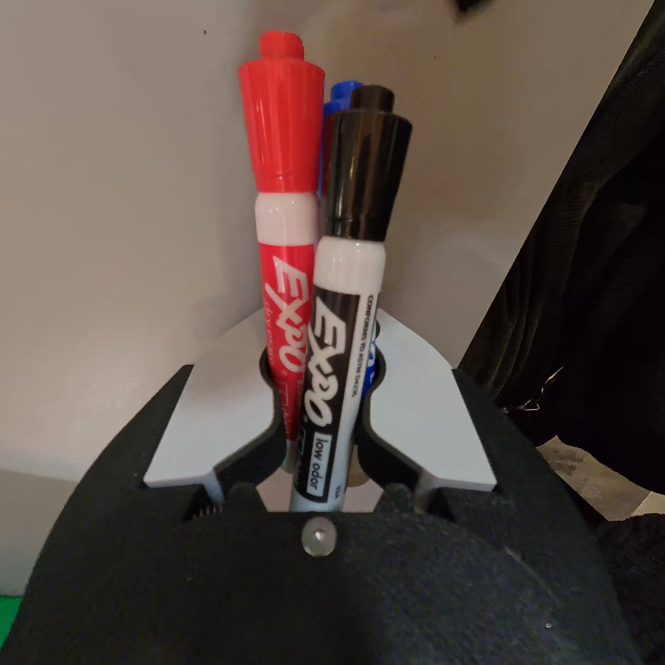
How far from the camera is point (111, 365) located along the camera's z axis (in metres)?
0.136

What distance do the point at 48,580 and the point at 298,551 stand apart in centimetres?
4.1

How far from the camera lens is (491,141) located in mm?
141

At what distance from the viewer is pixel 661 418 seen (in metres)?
0.200

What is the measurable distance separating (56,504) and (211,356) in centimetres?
14.9

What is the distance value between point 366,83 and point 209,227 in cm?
8.7

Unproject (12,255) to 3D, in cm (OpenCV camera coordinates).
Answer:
(-12.5, -3.0, 11.3)

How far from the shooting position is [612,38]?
13.7 cm

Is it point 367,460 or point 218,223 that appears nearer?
point 367,460

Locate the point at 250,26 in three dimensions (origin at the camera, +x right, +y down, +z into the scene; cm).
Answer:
(-2.9, -11.0, 10.6)

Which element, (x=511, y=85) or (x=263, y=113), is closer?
(x=263, y=113)

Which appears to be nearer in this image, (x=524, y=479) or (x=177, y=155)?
(x=524, y=479)

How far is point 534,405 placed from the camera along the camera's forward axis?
29.3cm

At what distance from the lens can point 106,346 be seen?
13.3 cm

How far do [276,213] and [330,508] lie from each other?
0.281 ft

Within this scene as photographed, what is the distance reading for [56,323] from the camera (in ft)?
0.410

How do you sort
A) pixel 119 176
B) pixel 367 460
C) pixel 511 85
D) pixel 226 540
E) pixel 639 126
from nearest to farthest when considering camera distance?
pixel 226 540 → pixel 367 460 → pixel 119 176 → pixel 511 85 → pixel 639 126

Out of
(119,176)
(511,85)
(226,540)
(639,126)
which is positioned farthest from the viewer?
(639,126)

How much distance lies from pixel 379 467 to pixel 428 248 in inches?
4.59

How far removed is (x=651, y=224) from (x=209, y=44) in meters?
0.277

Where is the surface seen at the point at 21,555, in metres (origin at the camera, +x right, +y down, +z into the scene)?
(-0.174, 0.124, 0.160)

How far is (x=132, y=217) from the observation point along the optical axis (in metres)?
0.118

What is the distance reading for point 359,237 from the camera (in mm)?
65
